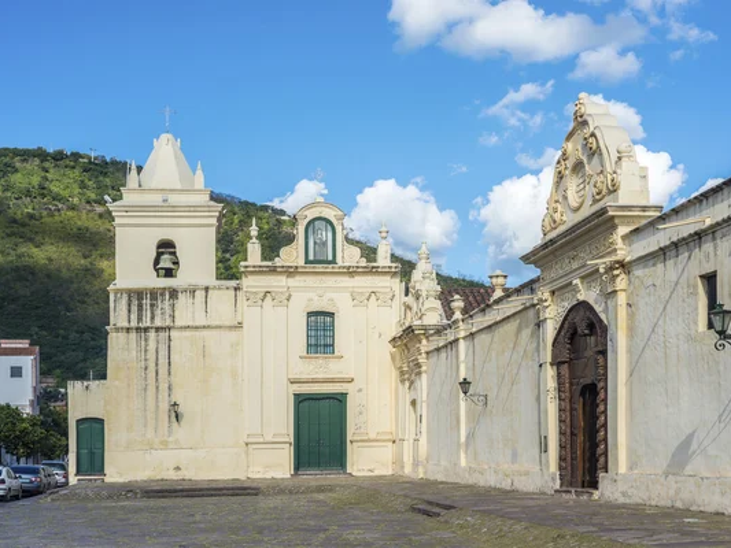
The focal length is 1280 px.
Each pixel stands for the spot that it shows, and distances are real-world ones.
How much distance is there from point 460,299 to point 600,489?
1221cm

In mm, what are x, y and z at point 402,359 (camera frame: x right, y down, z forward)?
(1070, 2477, 36969)

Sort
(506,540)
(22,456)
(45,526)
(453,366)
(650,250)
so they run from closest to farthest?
(506,540)
(650,250)
(45,526)
(453,366)
(22,456)

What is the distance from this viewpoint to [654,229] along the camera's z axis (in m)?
17.3

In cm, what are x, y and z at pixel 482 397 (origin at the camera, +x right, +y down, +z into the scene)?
(250, 266, 2747)

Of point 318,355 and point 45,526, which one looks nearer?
point 45,526

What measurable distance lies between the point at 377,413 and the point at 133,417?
719 centimetres

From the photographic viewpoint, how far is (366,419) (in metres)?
38.1

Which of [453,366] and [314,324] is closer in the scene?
[453,366]

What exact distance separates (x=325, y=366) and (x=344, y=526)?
19.4 metres

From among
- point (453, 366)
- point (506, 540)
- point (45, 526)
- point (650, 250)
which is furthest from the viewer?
point (453, 366)

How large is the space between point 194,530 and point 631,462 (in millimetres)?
6400

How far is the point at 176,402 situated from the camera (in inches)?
1468

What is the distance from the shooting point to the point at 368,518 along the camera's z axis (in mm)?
20531

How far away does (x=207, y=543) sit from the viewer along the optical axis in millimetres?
16124

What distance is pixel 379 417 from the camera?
125 ft

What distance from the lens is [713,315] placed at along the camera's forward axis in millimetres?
13838

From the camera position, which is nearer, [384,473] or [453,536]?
[453,536]

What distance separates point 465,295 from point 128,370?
1044 cm

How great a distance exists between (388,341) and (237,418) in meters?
5.02

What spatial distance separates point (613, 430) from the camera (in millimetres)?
18939

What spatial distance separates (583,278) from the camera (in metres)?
20.4

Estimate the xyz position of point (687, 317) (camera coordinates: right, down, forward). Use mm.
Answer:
(4074, 546, 16174)
